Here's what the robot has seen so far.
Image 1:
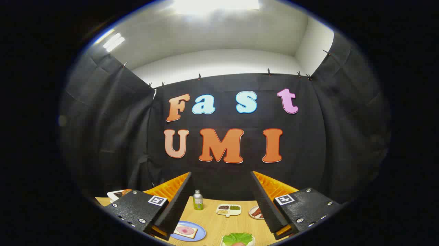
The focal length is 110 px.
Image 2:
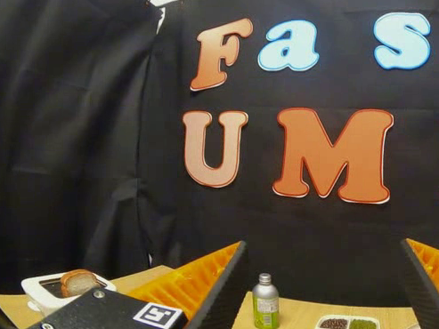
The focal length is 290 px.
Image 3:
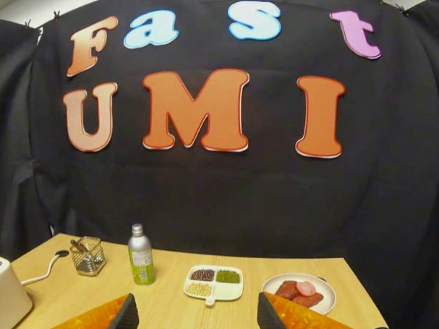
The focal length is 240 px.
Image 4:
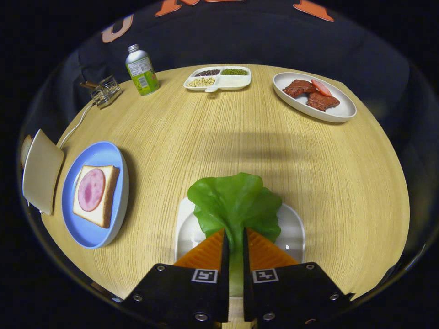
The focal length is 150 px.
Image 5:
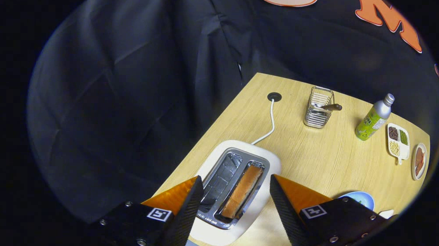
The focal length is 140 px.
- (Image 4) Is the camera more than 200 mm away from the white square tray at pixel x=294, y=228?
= No
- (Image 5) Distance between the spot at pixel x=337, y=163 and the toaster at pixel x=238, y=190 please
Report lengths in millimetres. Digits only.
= 321
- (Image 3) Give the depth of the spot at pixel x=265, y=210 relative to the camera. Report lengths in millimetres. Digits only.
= 792
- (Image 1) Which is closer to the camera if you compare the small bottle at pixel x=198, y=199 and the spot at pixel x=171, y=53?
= small bottle at pixel x=198, y=199
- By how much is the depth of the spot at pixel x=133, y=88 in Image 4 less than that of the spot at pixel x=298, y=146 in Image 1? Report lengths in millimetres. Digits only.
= 375
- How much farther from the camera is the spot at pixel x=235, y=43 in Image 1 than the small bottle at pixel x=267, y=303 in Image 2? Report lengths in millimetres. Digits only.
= 932
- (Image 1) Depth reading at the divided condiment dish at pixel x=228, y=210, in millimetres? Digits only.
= 543
